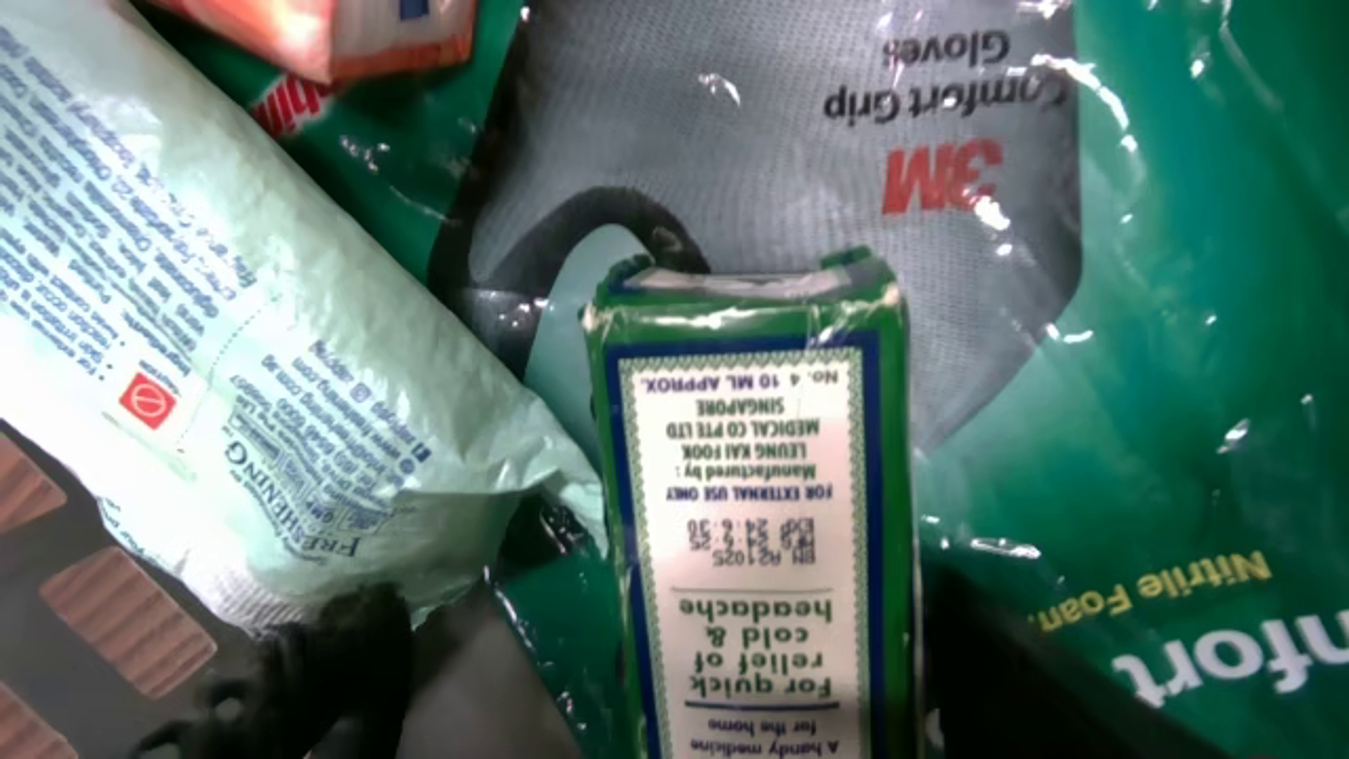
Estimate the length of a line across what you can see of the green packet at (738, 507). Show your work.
Physical size ≈ 3.1 cm
Opposite edges: (609, 513), (910, 501)
Apparent size = √((910 - 609)² + (513 - 501)²) = 301 px
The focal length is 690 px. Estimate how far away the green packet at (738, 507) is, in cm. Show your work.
Depth = focal length × physical size / apparent size = 690 × 3.1 / 301 = 7.1 cm
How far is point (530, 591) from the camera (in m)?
0.111
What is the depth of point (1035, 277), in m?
0.084
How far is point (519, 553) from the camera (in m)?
0.109
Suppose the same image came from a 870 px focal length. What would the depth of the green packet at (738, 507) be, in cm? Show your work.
Depth = focal length × physical size / apparent size = 870 × 3.1 / 301 = 9.0 cm
